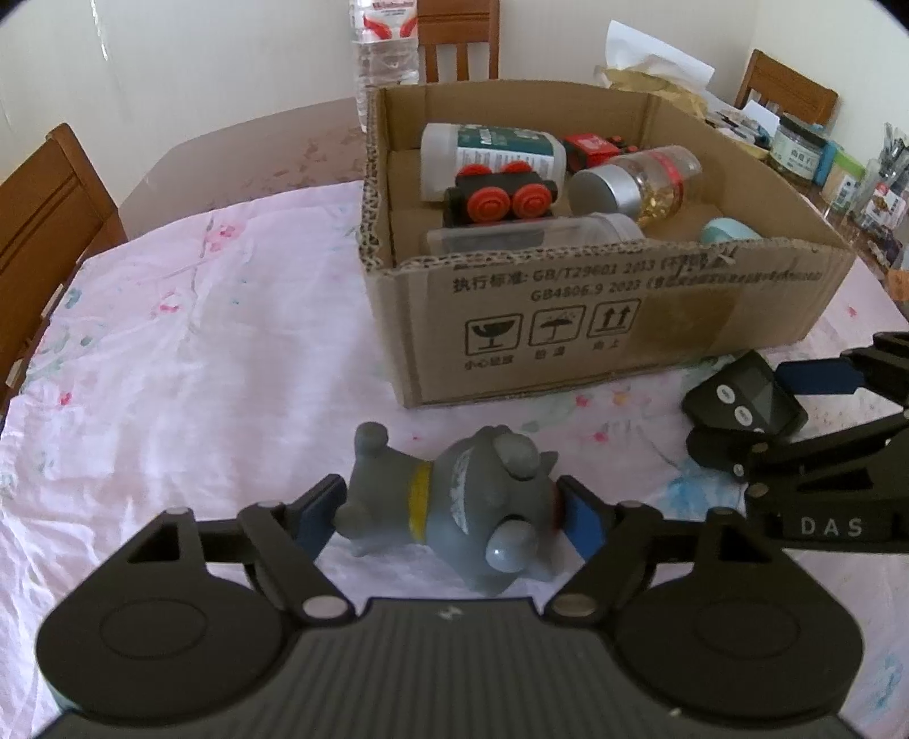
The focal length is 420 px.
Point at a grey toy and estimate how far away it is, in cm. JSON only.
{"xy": [484, 506], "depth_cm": 11.7}
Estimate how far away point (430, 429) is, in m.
0.176
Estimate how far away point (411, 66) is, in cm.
32.3
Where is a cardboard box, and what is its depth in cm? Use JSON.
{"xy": [468, 327], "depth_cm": 14.3}
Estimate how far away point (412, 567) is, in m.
0.143
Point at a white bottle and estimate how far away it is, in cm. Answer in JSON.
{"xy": [386, 52], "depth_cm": 30.0}
